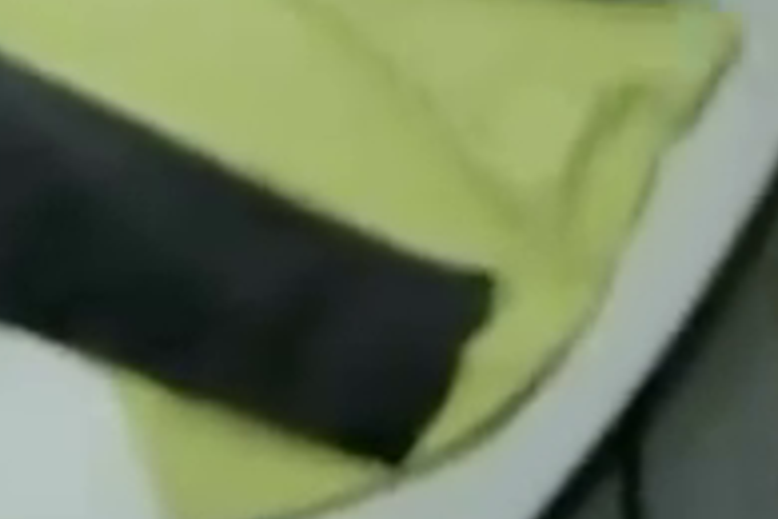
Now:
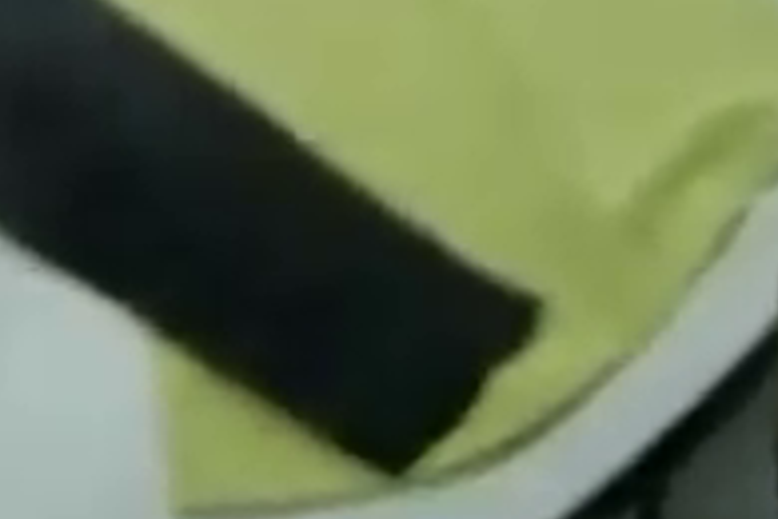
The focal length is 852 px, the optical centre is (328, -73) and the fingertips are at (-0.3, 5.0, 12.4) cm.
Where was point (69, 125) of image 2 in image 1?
out of view
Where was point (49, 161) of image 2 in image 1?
out of view
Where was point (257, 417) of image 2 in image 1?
[236, 433]
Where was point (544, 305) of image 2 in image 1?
[497, 279]
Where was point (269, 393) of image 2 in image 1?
[244, 406]
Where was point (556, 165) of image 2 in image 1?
[470, 152]
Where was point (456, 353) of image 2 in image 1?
[423, 337]
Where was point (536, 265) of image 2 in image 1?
[479, 244]
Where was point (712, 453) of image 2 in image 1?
[677, 415]
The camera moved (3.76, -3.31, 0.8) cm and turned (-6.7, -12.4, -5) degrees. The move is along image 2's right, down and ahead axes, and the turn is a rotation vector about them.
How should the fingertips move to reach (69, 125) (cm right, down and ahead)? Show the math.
Match in image 1: out of view, so can't triangulate
Depth by eye ≈ 35.8 cm
Right of the camera ≈ -11.4 cm
Down from the camera ≈ 8.8 cm
Offset = (right, down, depth) − fingertips = (-11.4, 8.8, 35.8) − (-0.3, 5.0, 12.4) = (-11.1, 3.8, 23.4) cm
Would closing now pinch that exact spot? no
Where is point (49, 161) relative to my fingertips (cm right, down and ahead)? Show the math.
Match in image 1: out of view, so can't triangulate
Depth by eye ≈ 34.5 cm
Right of the camera ≈ -12.1 cm
Down from the camera ≈ 10.2 cm
Offset = (right, down, depth) − fingertips = (-12.1, 10.2, 34.5) − (-0.3, 5.0, 12.4) = (-11.8, 5.2, 22.1) cm
Would closing now pinch that exact spot? no
